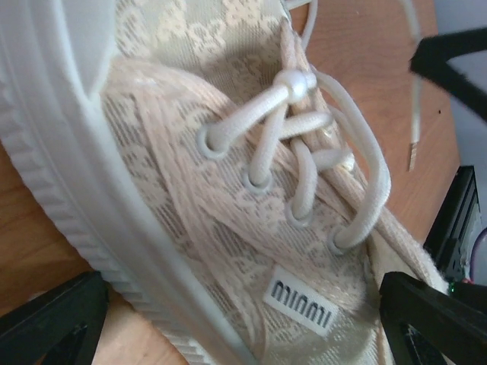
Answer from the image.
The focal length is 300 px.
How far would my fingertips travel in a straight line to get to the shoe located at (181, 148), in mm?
50 millimeters
